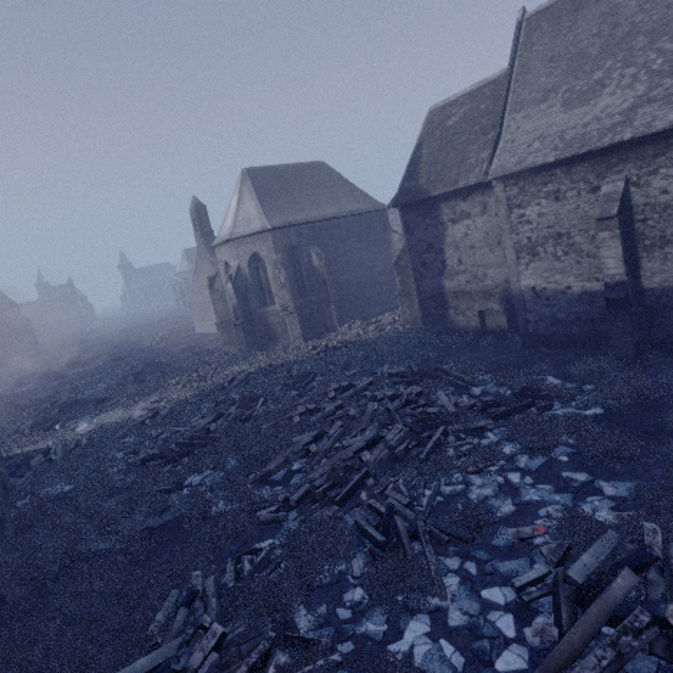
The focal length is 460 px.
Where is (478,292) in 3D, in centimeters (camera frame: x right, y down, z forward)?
(645, -210, 2075)

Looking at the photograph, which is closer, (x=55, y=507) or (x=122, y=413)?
(x=55, y=507)

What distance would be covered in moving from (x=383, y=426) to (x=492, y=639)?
23.9ft

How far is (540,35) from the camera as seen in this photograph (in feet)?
56.5

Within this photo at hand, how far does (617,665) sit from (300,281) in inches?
1034

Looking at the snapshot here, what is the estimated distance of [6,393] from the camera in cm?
3708

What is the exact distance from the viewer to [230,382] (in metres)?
22.7

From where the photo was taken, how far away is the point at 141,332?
64958 millimetres

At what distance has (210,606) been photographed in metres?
8.04

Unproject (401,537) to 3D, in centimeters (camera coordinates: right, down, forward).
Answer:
(114, 350, 848)

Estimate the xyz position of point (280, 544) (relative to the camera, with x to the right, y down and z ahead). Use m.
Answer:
(-1.07, 3.94, 9.22)

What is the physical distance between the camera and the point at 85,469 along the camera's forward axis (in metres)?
15.1

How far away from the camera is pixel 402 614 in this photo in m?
7.34

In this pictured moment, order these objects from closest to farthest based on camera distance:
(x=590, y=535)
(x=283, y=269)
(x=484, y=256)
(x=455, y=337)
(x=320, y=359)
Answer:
(x=590, y=535) → (x=484, y=256) → (x=455, y=337) → (x=320, y=359) → (x=283, y=269)

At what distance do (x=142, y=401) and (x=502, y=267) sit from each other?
62.0 ft

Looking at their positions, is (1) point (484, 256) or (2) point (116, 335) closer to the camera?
(1) point (484, 256)

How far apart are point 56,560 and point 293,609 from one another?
21.4 ft

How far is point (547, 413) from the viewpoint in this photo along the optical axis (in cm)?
1191

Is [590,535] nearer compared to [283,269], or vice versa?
[590,535]

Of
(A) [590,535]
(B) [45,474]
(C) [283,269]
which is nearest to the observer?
(A) [590,535]

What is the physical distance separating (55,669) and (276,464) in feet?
19.7

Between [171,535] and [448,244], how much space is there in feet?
53.4

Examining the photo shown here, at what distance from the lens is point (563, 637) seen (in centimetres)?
604
